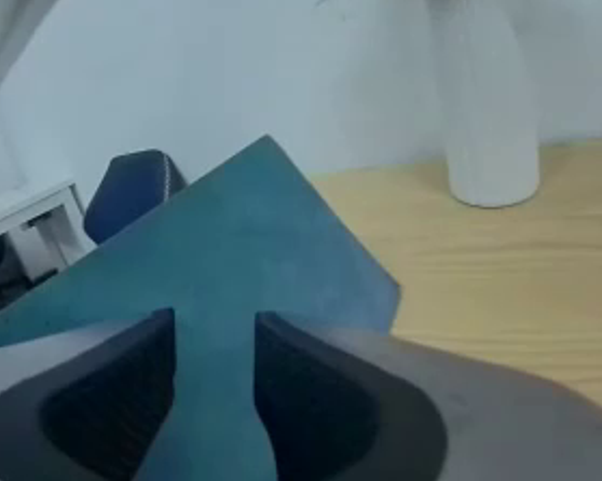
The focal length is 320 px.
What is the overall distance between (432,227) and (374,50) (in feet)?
0.811

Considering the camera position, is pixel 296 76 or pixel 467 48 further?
pixel 296 76

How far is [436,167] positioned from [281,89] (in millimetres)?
256

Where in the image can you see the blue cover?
[229, 264]

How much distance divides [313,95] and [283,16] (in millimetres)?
129

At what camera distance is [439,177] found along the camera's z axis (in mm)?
387

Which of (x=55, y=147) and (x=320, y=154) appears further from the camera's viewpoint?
(x=55, y=147)

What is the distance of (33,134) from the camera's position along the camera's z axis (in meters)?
1.064

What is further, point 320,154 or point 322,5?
point 320,154

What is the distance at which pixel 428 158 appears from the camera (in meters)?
0.442

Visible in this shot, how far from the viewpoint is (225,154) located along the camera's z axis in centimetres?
60.8

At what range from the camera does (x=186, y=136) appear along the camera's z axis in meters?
0.630

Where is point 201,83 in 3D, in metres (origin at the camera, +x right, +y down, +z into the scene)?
(-0.177, -0.289, 0.534)

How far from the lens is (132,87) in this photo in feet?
2.031

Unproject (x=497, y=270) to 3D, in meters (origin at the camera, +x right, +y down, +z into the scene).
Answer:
(0.143, 0.027, 0.240)

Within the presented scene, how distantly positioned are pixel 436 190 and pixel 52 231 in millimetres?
1838

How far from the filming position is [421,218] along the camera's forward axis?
1.074 ft

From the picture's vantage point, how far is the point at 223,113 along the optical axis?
1.813 ft
